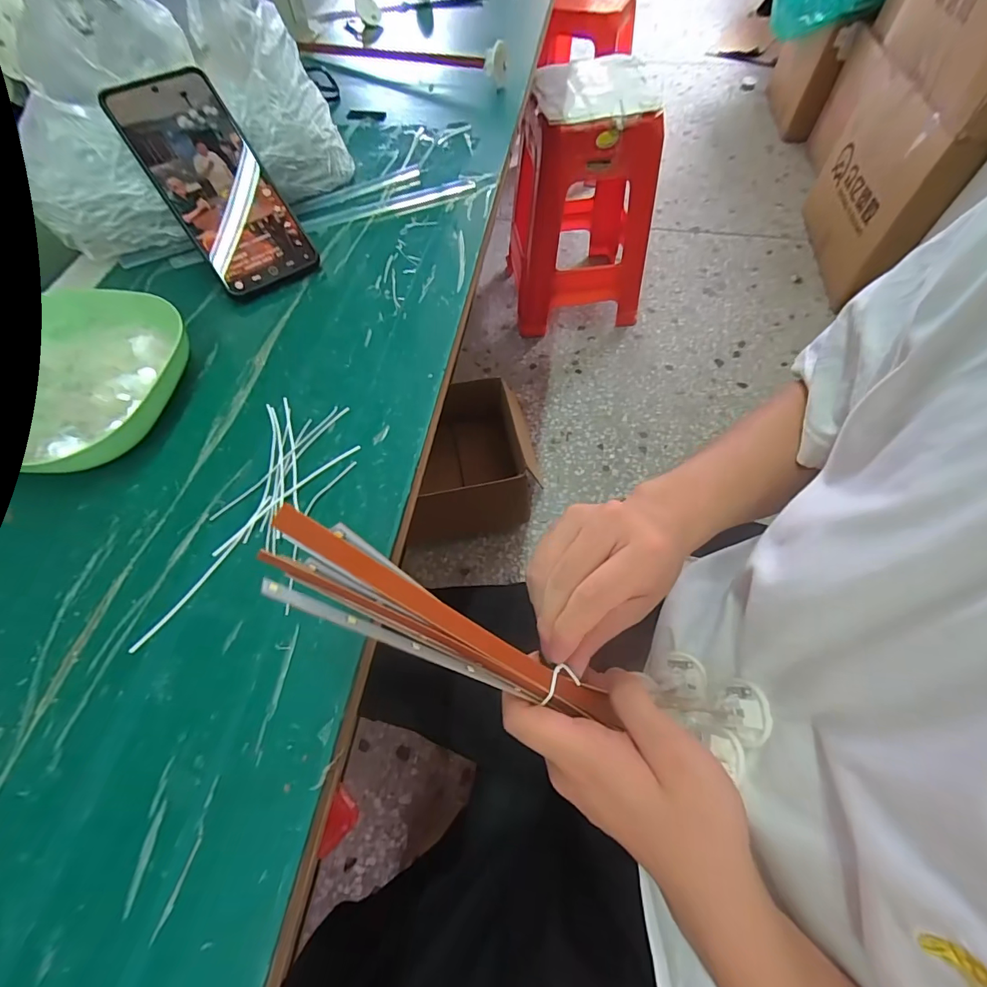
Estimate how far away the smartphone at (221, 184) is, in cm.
34.0
